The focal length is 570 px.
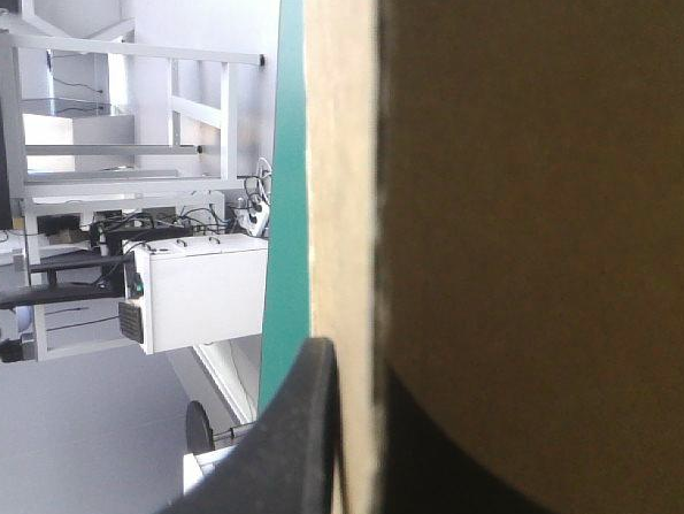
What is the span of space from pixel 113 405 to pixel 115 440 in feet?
0.845

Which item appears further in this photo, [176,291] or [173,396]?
[173,396]

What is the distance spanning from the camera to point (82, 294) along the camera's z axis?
8.251ft

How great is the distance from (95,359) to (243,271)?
4.950 feet

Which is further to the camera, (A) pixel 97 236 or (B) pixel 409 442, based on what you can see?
(A) pixel 97 236

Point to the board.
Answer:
(524,209)

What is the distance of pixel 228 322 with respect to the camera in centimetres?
254.6

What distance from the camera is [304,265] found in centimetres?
52.3

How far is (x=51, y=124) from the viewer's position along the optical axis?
3.558 meters

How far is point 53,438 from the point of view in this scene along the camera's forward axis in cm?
291.4

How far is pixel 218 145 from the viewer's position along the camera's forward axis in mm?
2718

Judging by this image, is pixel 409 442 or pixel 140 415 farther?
pixel 140 415

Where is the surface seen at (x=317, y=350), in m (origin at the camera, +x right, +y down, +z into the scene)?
(-0.005, 0.018, 0.108)

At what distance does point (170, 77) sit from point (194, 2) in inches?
16.09

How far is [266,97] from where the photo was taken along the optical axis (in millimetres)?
2313

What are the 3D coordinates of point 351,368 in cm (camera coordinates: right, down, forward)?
(0.2, 1.9, 9.7)

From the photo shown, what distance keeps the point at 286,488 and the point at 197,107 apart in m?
2.873

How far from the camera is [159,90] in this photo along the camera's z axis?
10.816 feet
